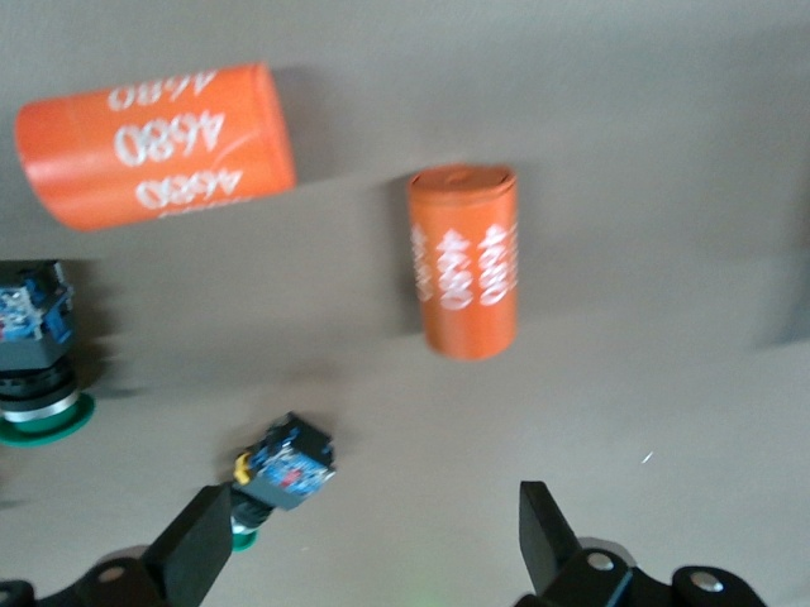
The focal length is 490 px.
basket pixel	not in view
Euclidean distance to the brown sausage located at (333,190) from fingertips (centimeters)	no brown sausage in this image
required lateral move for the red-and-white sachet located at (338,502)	red-and-white sachet not visible
